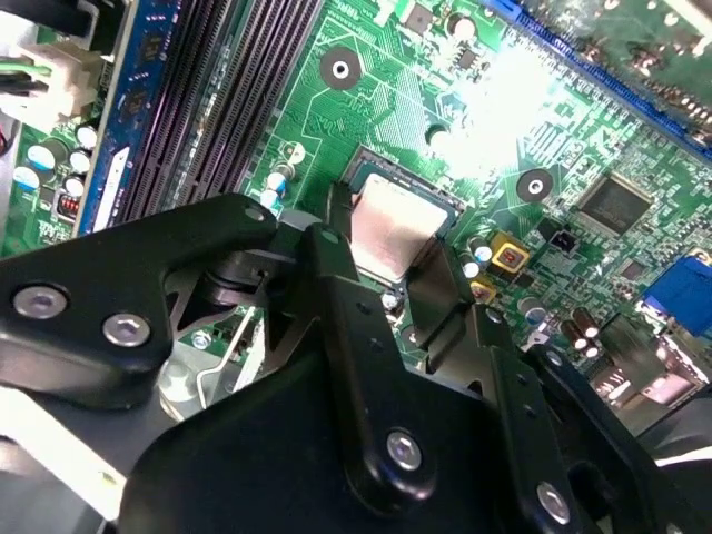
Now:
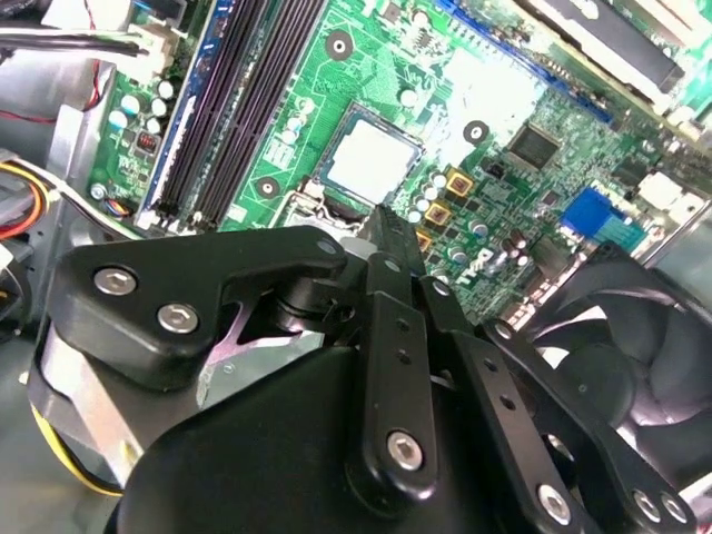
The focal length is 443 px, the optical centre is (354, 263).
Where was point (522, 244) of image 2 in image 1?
[591, 331]
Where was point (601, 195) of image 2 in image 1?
[704, 265]
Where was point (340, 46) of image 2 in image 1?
[343, 69]
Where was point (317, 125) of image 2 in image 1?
[311, 178]
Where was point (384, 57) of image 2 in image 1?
[406, 84]
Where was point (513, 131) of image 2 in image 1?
[587, 184]
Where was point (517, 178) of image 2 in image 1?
[589, 245]
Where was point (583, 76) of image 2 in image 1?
out of view
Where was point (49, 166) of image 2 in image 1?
out of view
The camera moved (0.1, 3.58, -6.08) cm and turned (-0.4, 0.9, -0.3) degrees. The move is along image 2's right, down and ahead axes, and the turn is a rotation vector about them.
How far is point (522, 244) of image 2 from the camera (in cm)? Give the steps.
Match in image 1: (591, 331)
Lens distortion: small
Without the rotation = (591, 331) rotated by (0.4, -0.9, 0.3) degrees = (582, 329)
Parallax in y = 329 - 244 = 85 px
Pixels from centre = 329 - 263 = 66 px
Depth = (focal length * move down - pixels from centre * move ahead) / parallax = (443 * 3.58 - 66 * (-6.08)) / 85 = (1585.94 - (-401.28)) / 85 = 1987.22 / 85 = 23.4 cm
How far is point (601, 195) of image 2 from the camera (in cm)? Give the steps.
Match in image 1: (704, 265)
Lens distortion: small
Without the rotation = (704, 265) rotated by (0.4, -0.9, 0.3) degrees = (693, 264)
Parallax in x = 693 - 601 = 92 px
Pixels from centre = 693 - 354 = 339 px
Depth = (focal length * move right - pixels from centre * move ahead) / parallax = (443 * 0.1 - 339 * (-6.08)) / 92 = (44.3 - (-2061.12)) / 92 = 2105.42 / 92 = 22.9 cm
